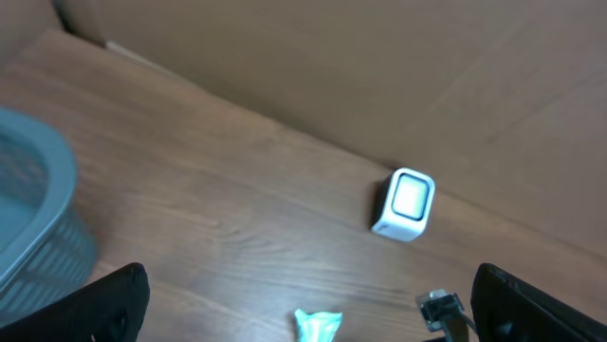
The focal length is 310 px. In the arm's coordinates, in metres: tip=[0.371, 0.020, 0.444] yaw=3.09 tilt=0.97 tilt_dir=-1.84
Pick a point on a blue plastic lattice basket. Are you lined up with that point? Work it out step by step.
Blue plastic lattice basket: pixel (28, 250)
Spot straight below the gripper: (214, 321)
Gap right in the picture ~ -0.152 m
Gap up in the picture ~ 0.036 m
Picture right, in the arm's axes = (cos(yaw), sin(yaw)) = (cos(3.09), sin(3.09)) = (-0.999, 0.052)
Picture up, in the arm's axes = (-sin(yaw), cos(yaw)) = (-0.052, -0.999)
Move = gap right * picture right + gap up * picture up = -0.152 * (-0.999, 0.052) + 0.036 * (-0.052, -0.999) = (0.150, -0.044) m
Target = tip + move = (0.371, 0.020) + (0.150, -0.044) = (0.521, -0.024) m
Distance to move = sqrt(0.150**2 + (-0.044)**2) = 0.156 m
Lined up (within 0.02 m)? 0.156 >= 0.02, so no
